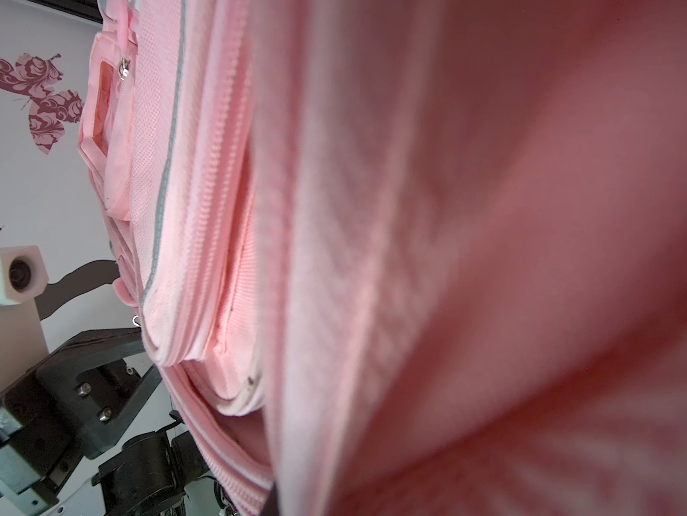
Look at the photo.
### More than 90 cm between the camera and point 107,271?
No.

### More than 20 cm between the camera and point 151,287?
No.

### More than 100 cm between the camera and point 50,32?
No.

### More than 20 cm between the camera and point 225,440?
No.

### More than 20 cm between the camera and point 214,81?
No.

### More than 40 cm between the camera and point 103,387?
No.

